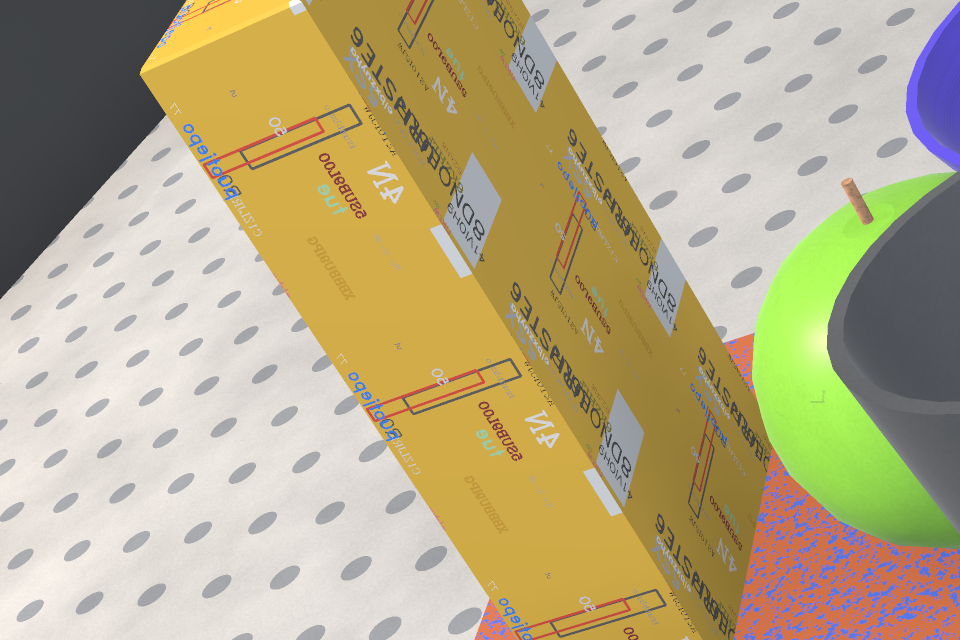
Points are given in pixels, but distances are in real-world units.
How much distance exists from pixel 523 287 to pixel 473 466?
3.9 centimetres

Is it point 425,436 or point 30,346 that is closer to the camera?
point 425,436

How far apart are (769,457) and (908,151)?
0.444ft

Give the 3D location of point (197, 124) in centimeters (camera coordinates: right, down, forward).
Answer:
(-5.5, -3.8, 50.7)

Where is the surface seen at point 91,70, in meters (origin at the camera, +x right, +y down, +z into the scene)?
(-0.161, -0.103, 1.076)

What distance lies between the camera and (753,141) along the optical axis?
777 millimetres

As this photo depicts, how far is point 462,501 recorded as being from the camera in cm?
54.6

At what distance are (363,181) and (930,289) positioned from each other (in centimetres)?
11.6

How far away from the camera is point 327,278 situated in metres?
0.521

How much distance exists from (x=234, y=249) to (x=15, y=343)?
3.92 inches

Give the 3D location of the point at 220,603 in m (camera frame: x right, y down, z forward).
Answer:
(-0.071, 0.078, 0.711)

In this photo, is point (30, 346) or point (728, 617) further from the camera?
point (30, 346)

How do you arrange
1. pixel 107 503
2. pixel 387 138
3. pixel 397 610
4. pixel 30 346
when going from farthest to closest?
1. pixel 30 346
2. pixel 107 503
3. pixel 397 610
4. pixel 387 138

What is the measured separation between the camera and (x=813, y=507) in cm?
59.6

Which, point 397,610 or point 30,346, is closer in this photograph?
point 397,610

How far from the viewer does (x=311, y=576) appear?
696 mm

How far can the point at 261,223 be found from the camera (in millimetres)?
517

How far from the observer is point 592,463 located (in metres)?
0.533

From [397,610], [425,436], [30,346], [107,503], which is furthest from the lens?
[30,346]

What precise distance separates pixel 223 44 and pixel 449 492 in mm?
110

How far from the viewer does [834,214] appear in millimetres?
545

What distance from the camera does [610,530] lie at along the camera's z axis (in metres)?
0.542

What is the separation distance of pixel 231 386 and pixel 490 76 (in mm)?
300
